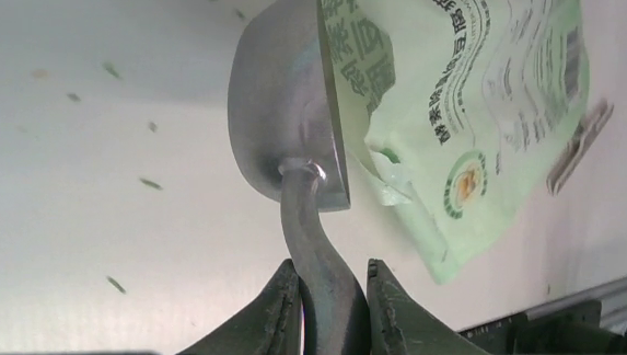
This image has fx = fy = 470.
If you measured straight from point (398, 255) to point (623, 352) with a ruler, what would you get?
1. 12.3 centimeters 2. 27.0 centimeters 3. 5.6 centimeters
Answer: 2.
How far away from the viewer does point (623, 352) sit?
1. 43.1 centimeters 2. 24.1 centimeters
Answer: 1.
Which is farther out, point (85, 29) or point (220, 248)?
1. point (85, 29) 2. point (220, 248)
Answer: 2.
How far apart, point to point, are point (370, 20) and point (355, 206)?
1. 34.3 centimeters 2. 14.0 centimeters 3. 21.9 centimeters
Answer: 2.
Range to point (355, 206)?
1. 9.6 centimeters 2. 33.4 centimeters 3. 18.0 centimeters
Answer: 2.
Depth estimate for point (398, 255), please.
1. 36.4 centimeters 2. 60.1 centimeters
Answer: 1.
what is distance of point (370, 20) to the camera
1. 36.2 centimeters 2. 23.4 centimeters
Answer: 2.
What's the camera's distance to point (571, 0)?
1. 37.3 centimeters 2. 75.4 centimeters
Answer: 1.
